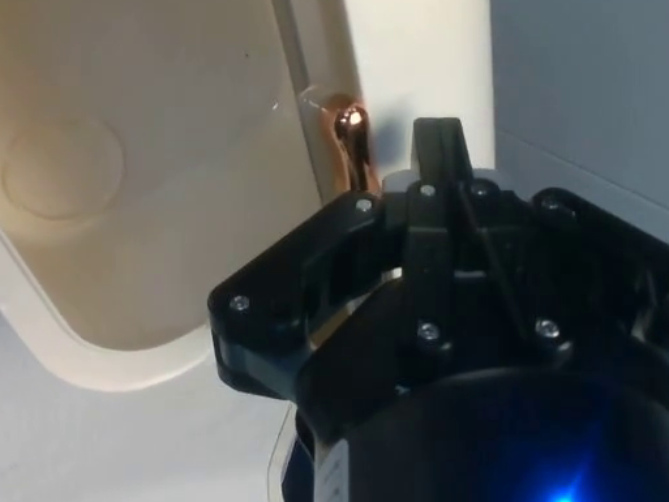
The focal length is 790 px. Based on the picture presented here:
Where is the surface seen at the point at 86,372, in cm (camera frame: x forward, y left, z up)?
(40.0, 12.5, -6.1)

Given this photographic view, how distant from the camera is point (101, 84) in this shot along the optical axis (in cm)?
47.9

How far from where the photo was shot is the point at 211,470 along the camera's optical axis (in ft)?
2.331

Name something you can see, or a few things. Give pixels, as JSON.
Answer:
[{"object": "small copper handle", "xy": [355, 136]}]

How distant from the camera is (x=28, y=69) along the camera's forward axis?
0.452m

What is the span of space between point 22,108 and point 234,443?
1.212 feet

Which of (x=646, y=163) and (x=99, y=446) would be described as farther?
(x=646, y=163)

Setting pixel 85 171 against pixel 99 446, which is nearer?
pixel 85 171

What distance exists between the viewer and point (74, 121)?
0.481 m

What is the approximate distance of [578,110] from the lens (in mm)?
992

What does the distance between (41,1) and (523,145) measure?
29.30 inches

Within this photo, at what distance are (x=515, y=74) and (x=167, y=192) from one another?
22.90 inches

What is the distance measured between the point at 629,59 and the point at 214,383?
62.4cm

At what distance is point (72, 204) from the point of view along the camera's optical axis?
50.3 centimetres

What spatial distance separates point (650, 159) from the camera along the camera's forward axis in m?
1.041

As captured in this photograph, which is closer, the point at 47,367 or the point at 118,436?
the point at 47,367

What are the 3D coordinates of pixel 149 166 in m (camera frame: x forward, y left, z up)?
(0.520, 0.121, 0.055)

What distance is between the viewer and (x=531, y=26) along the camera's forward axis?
0.920 metres
